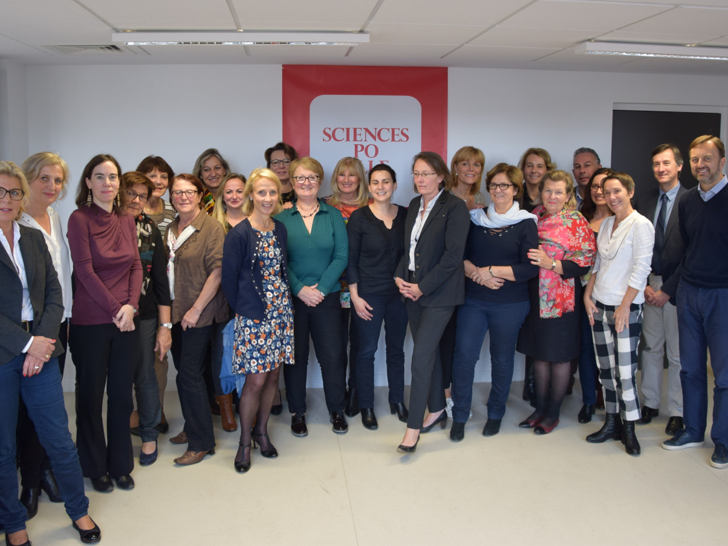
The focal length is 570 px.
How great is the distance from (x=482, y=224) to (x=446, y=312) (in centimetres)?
62

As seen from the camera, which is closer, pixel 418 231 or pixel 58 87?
pixel 418 231

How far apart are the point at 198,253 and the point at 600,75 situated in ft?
13.0

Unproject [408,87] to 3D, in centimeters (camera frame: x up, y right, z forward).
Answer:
(160, 38, 489)

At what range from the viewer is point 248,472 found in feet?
11.0

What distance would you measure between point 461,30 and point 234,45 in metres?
1.59

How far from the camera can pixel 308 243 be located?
3.61 meters

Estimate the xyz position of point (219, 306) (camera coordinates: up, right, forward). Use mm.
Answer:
(-208, -904, 3529)

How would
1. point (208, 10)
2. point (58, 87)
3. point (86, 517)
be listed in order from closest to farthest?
1. point (86, 517)
2. point (208, 10)
3. point (58, 87)

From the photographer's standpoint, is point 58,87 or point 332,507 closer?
point 332,507

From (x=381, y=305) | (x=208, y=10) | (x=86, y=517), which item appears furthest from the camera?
(x=381, y=305)

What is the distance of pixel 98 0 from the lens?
9.85 ft

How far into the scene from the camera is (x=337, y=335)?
375 centimetres

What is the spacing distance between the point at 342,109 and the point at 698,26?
2617 mm

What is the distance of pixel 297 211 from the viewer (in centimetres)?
366

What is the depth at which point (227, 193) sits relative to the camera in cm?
373

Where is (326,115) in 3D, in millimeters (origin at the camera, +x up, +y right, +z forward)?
(1347, -320, 4843)

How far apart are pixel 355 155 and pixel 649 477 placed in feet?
10.6

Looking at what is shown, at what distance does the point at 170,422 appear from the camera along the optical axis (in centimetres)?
409

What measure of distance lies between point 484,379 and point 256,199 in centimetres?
286

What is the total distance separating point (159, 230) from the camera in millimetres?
3614

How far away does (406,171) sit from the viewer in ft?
16.4

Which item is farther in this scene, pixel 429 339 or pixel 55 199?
pixel 429 339
